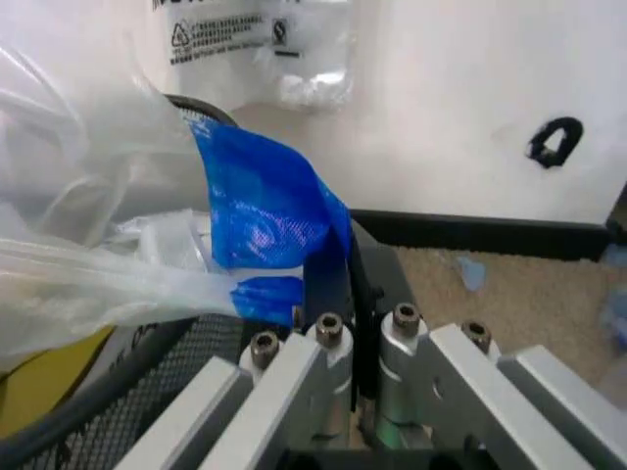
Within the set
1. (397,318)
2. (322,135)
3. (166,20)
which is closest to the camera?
(397,318)

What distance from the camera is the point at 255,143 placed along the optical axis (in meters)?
0.11

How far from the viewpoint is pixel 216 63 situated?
1.158 ft

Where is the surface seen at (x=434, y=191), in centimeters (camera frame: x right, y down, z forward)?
(19.0, -5.5, 48.8)

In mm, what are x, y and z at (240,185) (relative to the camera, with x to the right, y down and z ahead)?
(-26, -15, 116)

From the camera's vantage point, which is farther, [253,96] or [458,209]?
[458,209]

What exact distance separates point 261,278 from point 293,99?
336mm

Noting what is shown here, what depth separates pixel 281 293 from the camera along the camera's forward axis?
0.391 ft

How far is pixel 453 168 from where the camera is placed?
46.5 cm

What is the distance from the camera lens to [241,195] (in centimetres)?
11.7

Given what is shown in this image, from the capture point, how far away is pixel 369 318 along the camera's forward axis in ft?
0.30

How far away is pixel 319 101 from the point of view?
0.42 m

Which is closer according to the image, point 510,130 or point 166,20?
point 166,20

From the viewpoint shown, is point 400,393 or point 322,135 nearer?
point 400,393

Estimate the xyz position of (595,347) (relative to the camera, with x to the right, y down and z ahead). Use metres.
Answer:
(0.374, 0.107, 0.413)

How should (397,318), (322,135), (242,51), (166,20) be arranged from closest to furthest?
(397,318), (166,20), (242,51), (322,135)

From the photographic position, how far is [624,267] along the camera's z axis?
480mm

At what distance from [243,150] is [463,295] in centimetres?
45.0

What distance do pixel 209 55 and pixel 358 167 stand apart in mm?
242

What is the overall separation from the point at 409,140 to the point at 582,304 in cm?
30.6

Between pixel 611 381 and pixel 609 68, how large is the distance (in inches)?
10.75

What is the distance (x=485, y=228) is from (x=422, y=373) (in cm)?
49.2

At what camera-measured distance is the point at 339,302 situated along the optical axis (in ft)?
0.31
